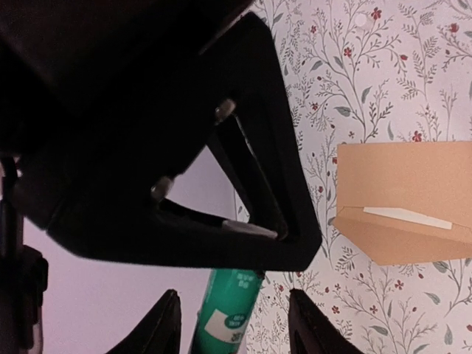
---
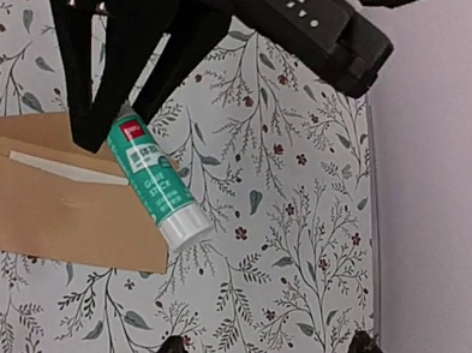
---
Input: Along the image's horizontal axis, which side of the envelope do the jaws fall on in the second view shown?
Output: right
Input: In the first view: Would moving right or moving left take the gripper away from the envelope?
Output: left
